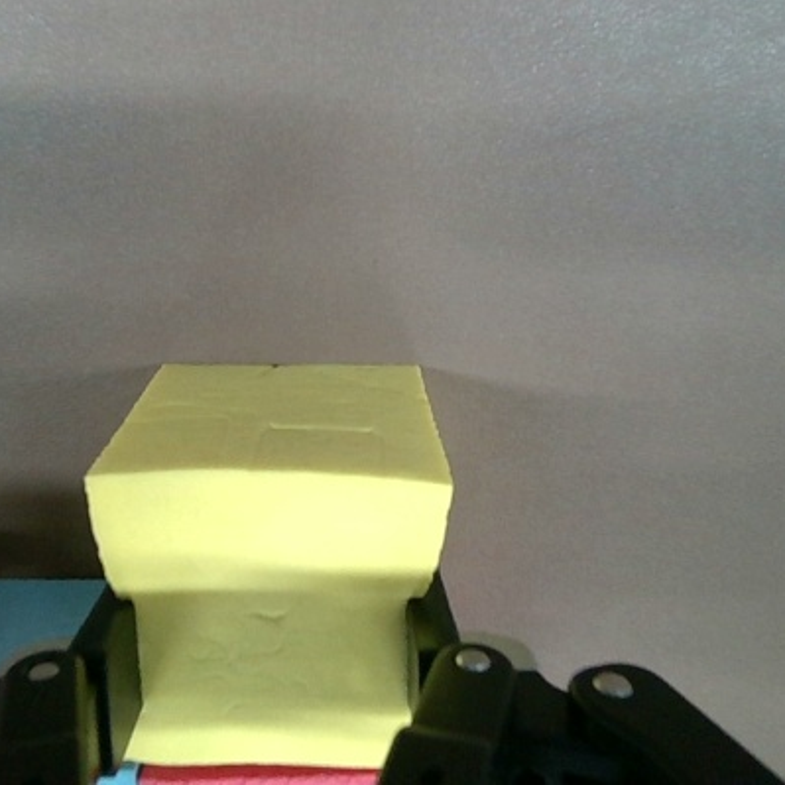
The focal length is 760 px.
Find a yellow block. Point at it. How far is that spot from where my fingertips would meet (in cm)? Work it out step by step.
Where the fingertips would meet: at (277, 593), depth ≈ 16.4 cm
Yellow block: at (268, 500), depth ≈ 12.6 cm
Ahead = object depth − fingertip depth = 12.6 − 16.4 = -3.8 cm
Right of the fingertips ≈ 0.1 cm
Down from the fingertips ≈ -2.9 cm
Distance = √(ahead² + right² + down²) = √((-3.8)² + 0.1² + (-2.9)²) = 4.8 cm
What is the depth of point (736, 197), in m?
0.169
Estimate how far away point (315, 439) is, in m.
0.139
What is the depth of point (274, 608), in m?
0.132
